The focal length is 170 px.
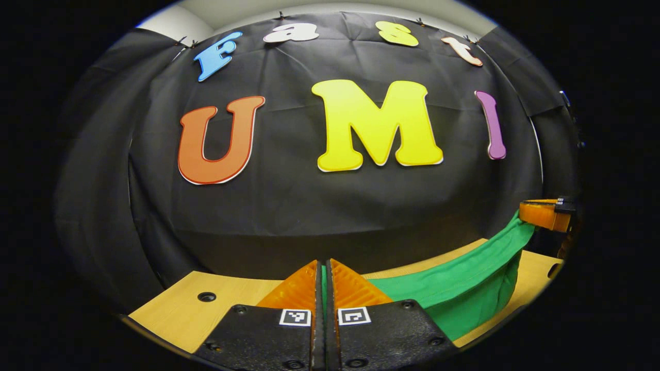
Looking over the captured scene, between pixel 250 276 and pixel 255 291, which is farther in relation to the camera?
pixel 250 276

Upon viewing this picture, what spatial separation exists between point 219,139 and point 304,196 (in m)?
0.305

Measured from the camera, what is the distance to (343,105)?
1.214 feet

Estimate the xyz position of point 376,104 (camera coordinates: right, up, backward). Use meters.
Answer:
(0.122, 0.246, -0.366)

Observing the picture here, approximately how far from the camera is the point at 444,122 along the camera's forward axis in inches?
13.94

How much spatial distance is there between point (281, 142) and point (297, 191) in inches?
5.65

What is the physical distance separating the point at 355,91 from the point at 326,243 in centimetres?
45.2

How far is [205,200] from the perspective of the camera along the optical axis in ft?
1.167

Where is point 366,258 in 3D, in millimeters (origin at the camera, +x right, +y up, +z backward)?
(97, -208, -387)

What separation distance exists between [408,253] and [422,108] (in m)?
0.462

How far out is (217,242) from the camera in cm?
35.7

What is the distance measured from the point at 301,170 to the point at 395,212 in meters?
0.252

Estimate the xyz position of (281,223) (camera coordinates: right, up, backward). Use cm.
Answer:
(-11.4, -9.6, -37.4)

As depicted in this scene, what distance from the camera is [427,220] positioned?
37.9 centimetres

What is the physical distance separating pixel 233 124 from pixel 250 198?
9.42 inches

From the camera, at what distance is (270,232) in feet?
1.220

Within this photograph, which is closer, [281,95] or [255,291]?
[255,291]

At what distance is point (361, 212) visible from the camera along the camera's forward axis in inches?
14.76

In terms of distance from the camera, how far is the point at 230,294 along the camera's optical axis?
295mm

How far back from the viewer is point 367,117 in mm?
369
